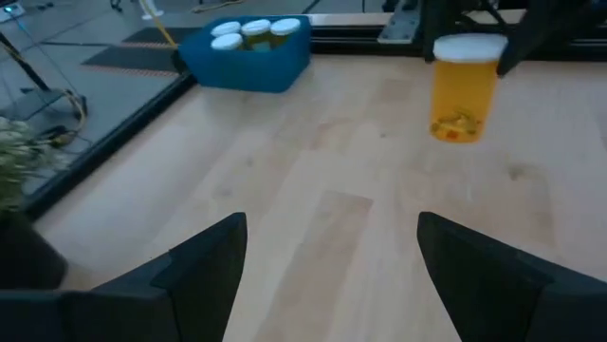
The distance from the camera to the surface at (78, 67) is 310.5 cm.
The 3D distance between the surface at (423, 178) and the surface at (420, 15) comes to 32.4 cm.
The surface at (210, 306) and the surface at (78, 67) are 396.6 cm apart.
